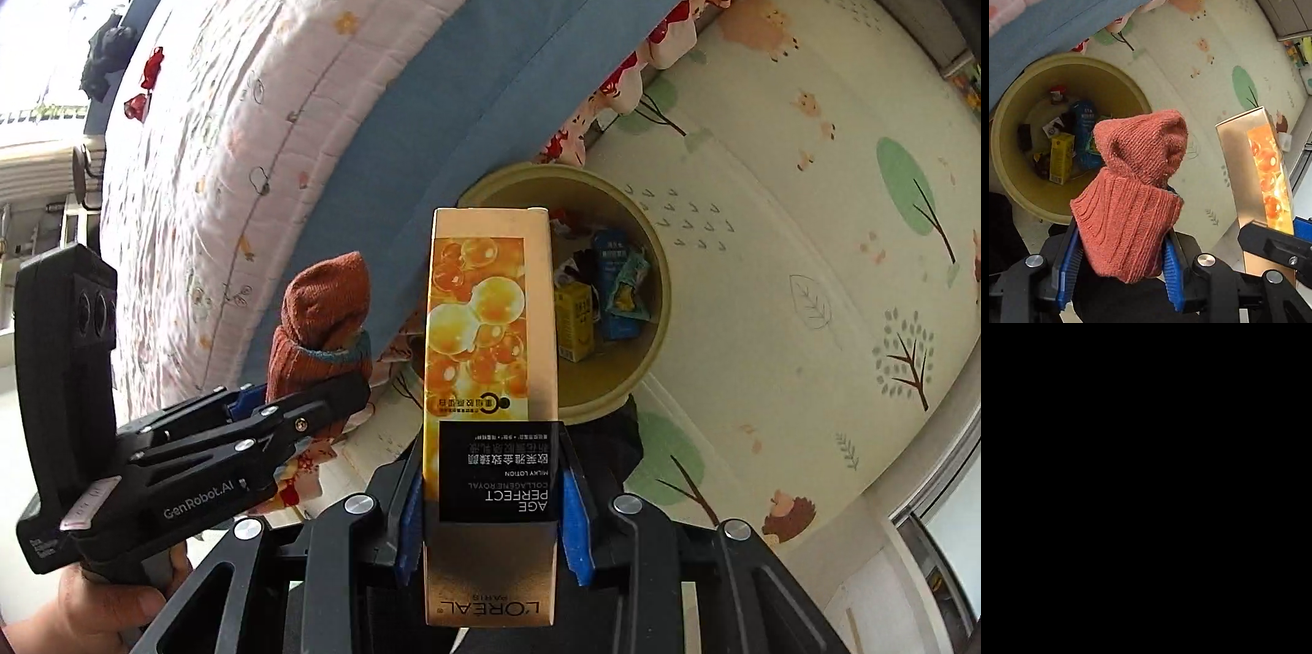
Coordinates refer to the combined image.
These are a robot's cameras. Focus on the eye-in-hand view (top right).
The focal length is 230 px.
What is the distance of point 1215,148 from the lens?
33.00 inches

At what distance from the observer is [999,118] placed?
0.299 metres

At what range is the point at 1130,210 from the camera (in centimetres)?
8.6

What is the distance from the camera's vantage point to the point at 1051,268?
0.074 m

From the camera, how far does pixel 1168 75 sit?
713 millimetres

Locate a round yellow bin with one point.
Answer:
(1009, 149)

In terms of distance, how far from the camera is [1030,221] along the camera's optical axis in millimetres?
590

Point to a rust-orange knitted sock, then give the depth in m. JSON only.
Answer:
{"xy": [1134, 194], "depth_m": 0.087}

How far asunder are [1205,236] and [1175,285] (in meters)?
0.874

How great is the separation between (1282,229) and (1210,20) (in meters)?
0.876

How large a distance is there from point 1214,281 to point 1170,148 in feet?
0.182

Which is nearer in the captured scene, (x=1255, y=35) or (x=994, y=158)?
(x=994, y=158)

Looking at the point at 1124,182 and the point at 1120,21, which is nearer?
the point at 1124,182

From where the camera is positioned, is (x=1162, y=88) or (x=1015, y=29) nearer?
(x=1015, y=29)

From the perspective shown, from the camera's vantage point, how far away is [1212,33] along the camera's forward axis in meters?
0.772

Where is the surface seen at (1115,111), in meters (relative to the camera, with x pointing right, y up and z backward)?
(-0.078, 0.114, -0.523)

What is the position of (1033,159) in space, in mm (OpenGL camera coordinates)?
(-295, 6, -538)

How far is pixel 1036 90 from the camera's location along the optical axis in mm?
416

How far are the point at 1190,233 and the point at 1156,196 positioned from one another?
812 millimetres
